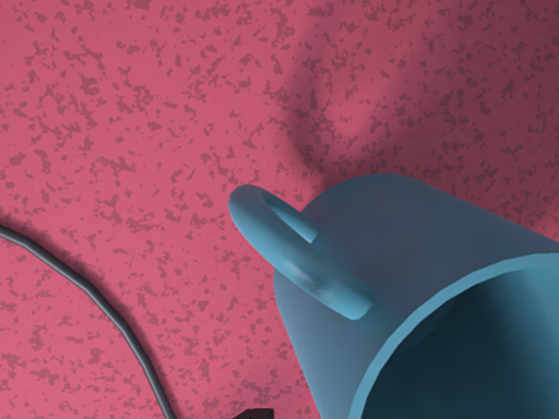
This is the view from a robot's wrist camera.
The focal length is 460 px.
(1) What is the projected distance from the fingertips to the mug located at (407,278) along the approach direction? Reply in plain English.
Solution: Depth-wise, along the approach, the mug located at (407,278) lies in front of the fingers by 19 mm.
(2) How far across, left or right, is the mug located at (407,278) from the jaws? Reply in plain English.
Solution: The TCP must translate sideways to align with the mug located at (407,278), by 16 mm to the left.
(3) Side of the spot at (74,246) with respect to the end effector: left or right? Reply in plain English.
Solution: To reach the spot at (74,246), the hand has to go left.
(4) find the forward offset of the spot at (74,246) from the fingertips along the gripper's axis
Reply in plain English.
Solution: The forward offset of the spot at (74,246) from the gripper's fingertips along the gripper's axis is 81 mm.
